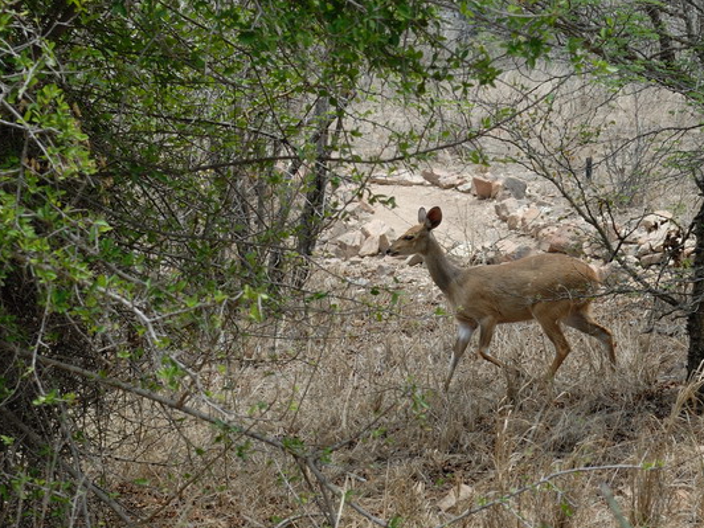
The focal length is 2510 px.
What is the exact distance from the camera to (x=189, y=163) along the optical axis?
13.1 meters

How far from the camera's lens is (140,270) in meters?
11.2

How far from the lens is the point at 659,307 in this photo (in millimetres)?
20306

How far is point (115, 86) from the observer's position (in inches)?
498

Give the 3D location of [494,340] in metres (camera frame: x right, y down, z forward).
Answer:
(1.34, 0.72, 23.53)

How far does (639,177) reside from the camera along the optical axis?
20.5 metres

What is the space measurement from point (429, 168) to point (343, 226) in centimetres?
231

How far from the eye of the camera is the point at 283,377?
18.0m

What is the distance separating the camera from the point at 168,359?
8.59 m

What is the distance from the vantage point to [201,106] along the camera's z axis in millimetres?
13228

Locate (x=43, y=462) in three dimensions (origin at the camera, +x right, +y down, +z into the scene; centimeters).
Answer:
(-141, 91, 1153)

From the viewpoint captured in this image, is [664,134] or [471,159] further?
[664,134]

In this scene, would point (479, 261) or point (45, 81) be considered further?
point (479, 261)

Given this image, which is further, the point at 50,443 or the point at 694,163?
the point at 694,163

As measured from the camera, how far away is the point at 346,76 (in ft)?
38.7

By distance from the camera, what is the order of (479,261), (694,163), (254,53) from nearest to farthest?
(254,53) → (694,163) → (479,261)

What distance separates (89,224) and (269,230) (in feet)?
9.82

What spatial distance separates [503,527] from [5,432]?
3.32m

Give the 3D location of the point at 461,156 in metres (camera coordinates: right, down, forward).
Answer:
(0.51, -0.50, 11.75)

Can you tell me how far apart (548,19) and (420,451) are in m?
8.24

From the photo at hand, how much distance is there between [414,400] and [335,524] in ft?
4.01

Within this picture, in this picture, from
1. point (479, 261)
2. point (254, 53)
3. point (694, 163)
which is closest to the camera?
point (254, 53)

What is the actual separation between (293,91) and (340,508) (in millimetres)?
2949
